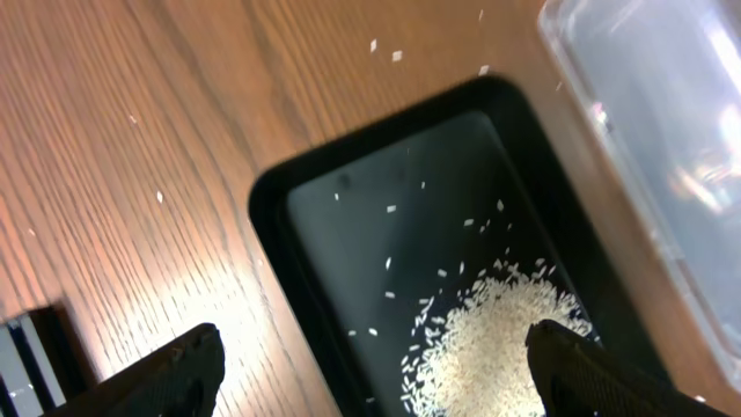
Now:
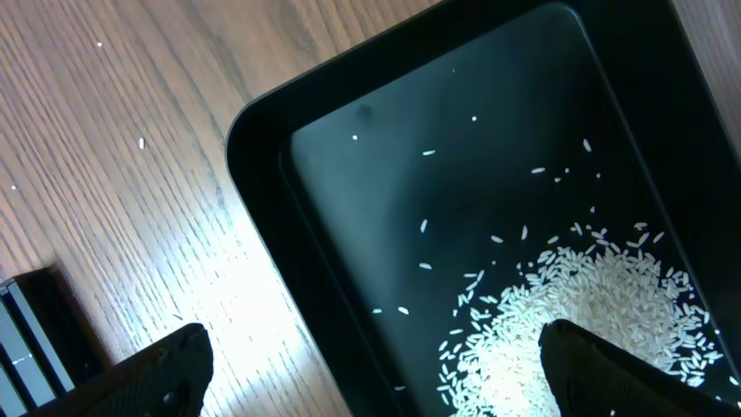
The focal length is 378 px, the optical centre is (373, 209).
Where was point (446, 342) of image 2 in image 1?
[407, 357]
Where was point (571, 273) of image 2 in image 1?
[496, 297]
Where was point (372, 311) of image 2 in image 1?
[348, 333]
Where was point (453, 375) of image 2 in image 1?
[413, 385]
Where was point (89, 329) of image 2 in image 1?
[86, 363]
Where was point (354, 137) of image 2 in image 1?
[336, 197]
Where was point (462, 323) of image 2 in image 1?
[419, 340]
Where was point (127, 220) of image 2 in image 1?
[139, 261]
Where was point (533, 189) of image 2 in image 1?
[466, 235]
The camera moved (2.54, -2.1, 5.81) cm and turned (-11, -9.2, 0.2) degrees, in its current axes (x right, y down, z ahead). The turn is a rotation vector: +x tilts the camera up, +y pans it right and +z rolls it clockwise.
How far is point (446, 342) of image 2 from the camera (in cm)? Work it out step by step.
Match in image 1: (407, 357)
Lens distortion: small
Without the rotation = (407, 357) rotated by (11, 9.2, -0.2) degrees = (467, 281)
Shift in y = 281 − 342 = -61 px
Pixels from centre = 281 − 209 = 72 px
Depth = (focal length × move down − pixels from centre × move ahead) / shift = (378 × (-2.1) − 72 × 5.81) / (-61) = (-793.8 − 418.32) / (-61) = -1212.12 / (-61) = 19.9 cm
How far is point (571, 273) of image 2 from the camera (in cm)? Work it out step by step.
Match in image 1: (496, 297)
Lens distortion: small
Without the rotation = (496, 297) rotated by (11, 9.2, -0.2) degrees = (563, 226)
Shift in y = 226 − 273 = -47 px
Pixels from centre = 226 − 209 = 17 px
Depth = (focal length × move down − pixels from centre × move ahead) / shift = (378 × (-2.1) − 17 × 5.81) / (-47) = (-793.8 − 98.77) / (-47) = -892.57 / (-47) = 19.0 cm
